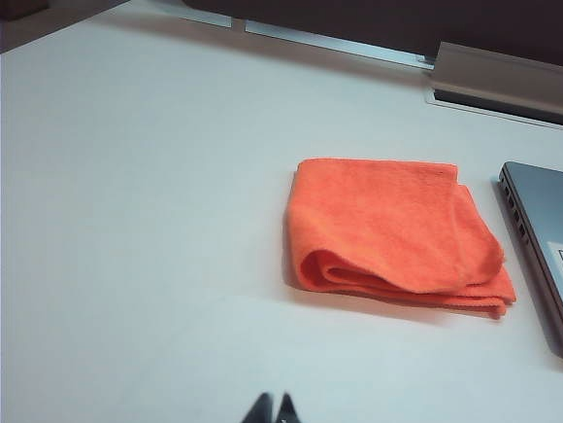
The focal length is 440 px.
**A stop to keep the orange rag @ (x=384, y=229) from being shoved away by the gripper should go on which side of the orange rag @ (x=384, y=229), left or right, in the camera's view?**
right

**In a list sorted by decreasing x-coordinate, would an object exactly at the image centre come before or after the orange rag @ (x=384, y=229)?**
after

